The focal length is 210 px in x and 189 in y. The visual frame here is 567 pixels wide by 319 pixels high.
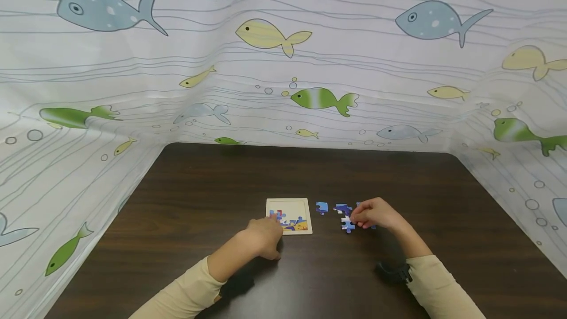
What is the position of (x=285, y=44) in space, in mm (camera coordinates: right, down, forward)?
(-4, -259, 418)

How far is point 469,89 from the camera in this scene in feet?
1.534

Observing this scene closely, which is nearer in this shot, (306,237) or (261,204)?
(306,237)

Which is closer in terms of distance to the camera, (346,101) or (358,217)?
(358,217)

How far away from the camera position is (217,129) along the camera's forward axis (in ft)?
2.096

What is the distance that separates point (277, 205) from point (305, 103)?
310 mm

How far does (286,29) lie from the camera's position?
39.7 cm

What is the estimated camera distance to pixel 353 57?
441 millimetres

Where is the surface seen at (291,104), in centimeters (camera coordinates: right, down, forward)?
(1.0, -16.6, 55.5)

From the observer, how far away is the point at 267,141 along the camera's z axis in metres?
0.665

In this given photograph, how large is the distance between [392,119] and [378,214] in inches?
11.39

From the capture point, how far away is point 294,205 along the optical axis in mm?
536

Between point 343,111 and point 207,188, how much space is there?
0.439 m

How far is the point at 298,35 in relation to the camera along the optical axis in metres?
0.404

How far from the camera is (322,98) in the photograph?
54.4 centimetres

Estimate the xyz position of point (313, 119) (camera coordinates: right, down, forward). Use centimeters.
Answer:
(7.6, -12.7, 58.7)

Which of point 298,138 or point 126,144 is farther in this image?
point 298,138

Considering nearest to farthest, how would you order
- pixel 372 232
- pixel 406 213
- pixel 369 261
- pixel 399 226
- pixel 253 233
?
1. pixel 253 233
2. pixel 399 226
3. pixel 369 261
4. pixel 372 232
5. pixel 406 213

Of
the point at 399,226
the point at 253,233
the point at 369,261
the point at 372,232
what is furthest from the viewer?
the point at 372,232

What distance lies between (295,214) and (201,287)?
0.865 ft

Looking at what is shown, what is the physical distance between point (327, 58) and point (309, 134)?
0.795 ft

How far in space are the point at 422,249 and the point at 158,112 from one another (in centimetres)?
65.5

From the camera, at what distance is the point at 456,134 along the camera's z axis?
0.625 metres
